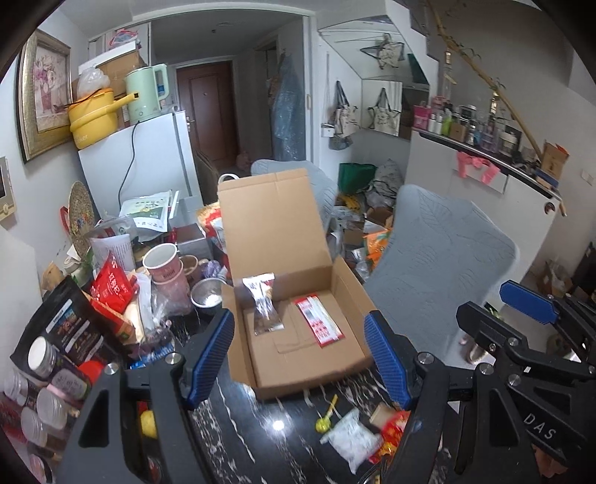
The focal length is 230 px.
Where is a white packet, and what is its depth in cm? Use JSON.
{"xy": [352, 443], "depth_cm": 25.8}
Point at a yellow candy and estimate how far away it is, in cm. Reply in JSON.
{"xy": [324, 423], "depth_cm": 30.6}
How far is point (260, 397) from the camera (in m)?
0.349
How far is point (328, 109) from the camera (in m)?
1.688
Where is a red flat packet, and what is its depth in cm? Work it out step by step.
Location: (320, 325)
Edge pixels: (308, 325), (328, 313)
Apparent span = √((328 − 308)² + (325 − 313)²) = 23 px
Real span ≈ 5.2 cm
Depth = focal length × real span / apparent span = 230 × 5.2 / 23 = 52.0 cm
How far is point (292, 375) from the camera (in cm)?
39.9
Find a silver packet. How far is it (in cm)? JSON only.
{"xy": [262, 303], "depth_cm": 45.9}
